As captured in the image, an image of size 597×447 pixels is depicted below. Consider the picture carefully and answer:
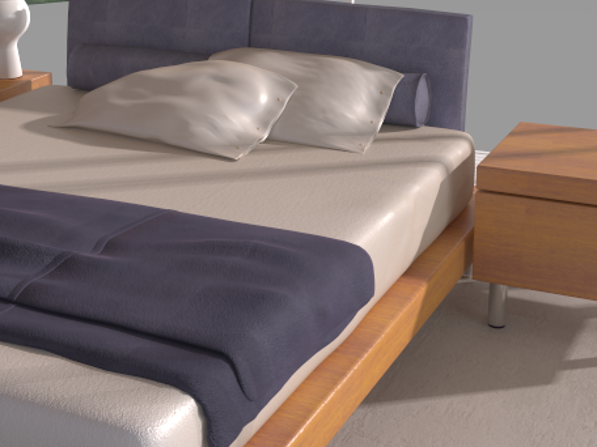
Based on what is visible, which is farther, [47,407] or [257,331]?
[257,331]

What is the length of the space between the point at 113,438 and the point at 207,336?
35cm

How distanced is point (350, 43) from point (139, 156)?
0.96m

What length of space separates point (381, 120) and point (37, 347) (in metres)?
1.82

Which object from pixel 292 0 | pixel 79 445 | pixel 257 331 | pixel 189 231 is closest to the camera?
pixel 79 445

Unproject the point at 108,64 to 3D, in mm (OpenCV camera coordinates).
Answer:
(-740, -618, 4448)

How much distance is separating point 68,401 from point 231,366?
13.8 inches

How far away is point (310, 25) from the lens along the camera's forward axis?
4.29m

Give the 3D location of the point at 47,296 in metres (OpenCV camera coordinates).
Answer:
(-0.57, 0.17, 2.63)

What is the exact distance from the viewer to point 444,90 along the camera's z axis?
13.6 ft

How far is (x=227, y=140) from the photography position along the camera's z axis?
3813 millimetres

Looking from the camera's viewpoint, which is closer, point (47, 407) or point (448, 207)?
point (47, 407)

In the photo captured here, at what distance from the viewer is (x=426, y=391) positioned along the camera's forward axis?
3500 millimetres

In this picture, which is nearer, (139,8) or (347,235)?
(347,235)

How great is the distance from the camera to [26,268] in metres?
2.78

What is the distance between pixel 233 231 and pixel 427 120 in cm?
132

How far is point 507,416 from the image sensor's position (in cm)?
337

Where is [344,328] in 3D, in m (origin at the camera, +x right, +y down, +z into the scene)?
(0.11, 0.26, 2.95)

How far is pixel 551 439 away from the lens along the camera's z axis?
3.26m

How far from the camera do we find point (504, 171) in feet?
12.0

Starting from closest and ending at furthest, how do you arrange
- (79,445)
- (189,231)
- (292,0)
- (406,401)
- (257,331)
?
(79,445)
(257,331)
(189,231)
(406,401)
(292,0)

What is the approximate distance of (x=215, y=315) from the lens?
2.56m

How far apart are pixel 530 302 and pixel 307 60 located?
1.14 m
